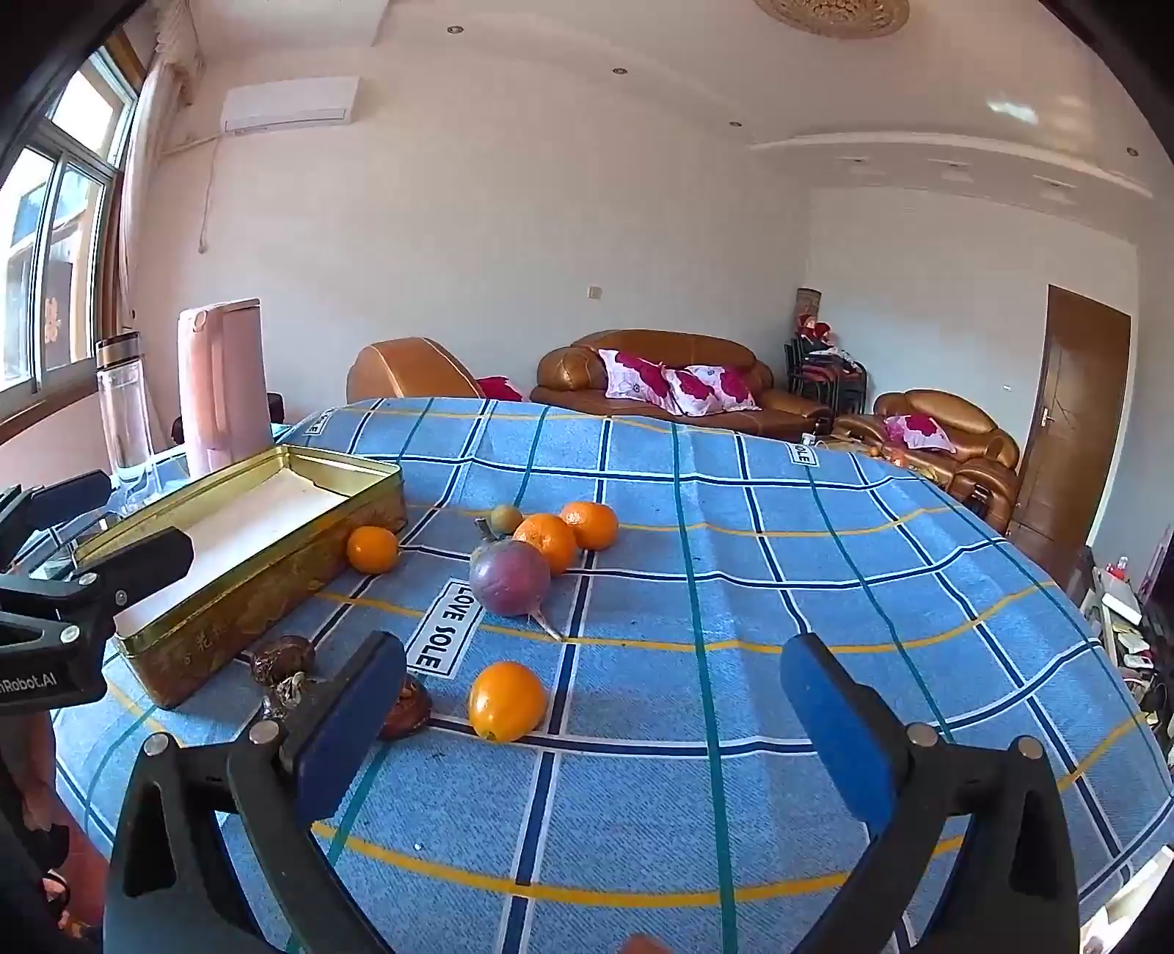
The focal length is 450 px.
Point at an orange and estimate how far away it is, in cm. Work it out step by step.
Location: (544, 531)
Opposite edges: (526, 518), (572, 561)
Size in the image = sqrt((572 - 526)^2 + (561 - 518)^2) = 63 px
Physical size ≈ 4.5 cm
Distance = focal length * physical size / size in the image = 450 * 4.5 / 63 = 32.1 cm
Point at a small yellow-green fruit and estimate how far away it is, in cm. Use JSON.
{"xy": [503, 518], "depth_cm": 37.5}
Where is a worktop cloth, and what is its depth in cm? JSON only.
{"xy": [670, 803], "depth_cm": 16.3}
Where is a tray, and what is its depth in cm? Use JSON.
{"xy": [312, 555], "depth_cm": 26.7}
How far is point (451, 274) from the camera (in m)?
2.282
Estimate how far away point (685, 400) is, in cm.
257.8
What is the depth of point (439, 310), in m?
2.342
